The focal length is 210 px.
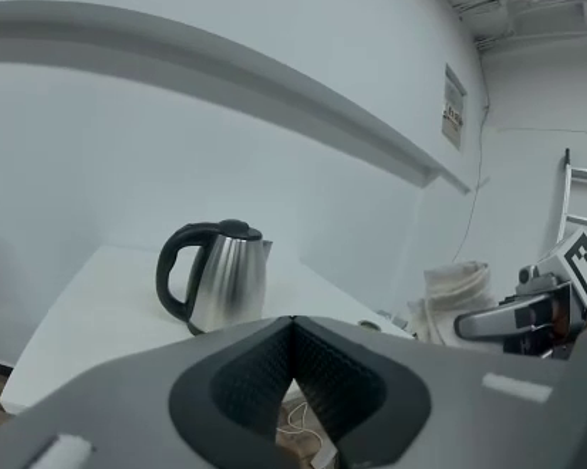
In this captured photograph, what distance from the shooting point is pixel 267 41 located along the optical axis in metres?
0.500

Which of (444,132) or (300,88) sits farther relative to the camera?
(444,132)

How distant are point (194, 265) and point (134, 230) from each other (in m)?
0.438

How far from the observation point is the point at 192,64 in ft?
1.779

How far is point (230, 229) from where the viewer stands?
351 mm

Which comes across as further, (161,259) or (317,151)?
(317,151)

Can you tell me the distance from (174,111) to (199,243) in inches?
20.36

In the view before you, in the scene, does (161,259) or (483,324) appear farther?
(161,259)

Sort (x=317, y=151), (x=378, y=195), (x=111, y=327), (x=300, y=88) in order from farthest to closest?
(x=378, y=195)
(x=317, y=151)
(x=300, y=88)
(x=111, y=327)

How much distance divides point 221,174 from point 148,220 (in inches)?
11.52

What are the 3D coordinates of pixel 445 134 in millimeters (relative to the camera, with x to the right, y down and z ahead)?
(1033, -663, 1170)

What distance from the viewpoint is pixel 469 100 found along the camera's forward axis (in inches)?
48.70

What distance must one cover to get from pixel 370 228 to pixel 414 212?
466 millimetres

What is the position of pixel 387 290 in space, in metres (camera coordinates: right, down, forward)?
(0.673, 0.414, 1.460)

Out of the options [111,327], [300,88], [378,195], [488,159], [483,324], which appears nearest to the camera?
[483,324]

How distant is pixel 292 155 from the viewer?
2.668 feet

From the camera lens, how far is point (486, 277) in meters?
0.175

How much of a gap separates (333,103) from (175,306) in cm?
84.9

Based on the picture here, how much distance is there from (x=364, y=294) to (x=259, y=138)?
43.98 inches

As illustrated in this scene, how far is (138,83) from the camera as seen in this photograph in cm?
48.6

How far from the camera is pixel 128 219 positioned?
0.601 meters

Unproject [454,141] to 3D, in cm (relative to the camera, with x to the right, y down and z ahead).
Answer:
(117.1, -65.9, 124.6)

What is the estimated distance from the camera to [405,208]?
130.1 centimetres
